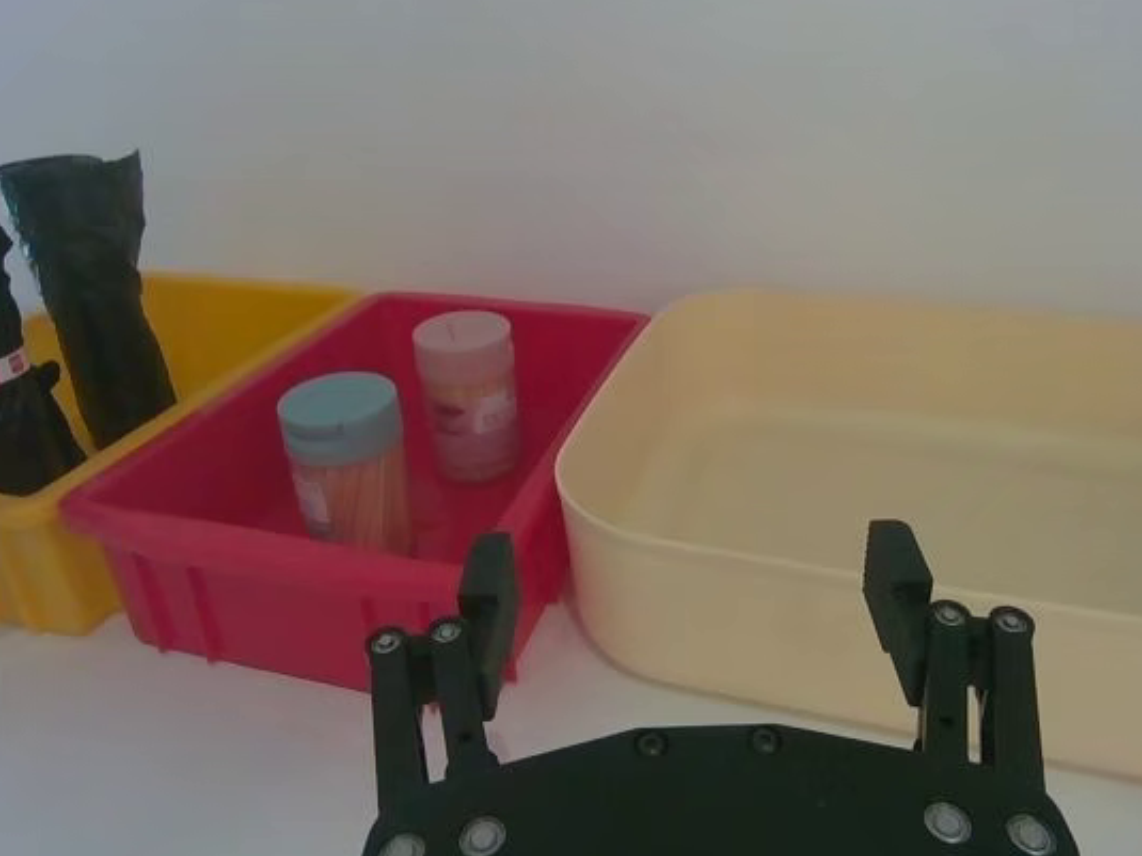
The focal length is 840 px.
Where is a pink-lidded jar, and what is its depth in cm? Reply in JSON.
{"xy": [464, 351], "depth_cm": 39.6}
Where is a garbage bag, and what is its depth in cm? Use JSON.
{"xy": [75, 203], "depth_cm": 35.7}
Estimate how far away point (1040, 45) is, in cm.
41.8
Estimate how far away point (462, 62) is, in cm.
51.4
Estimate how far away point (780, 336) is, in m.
0.487
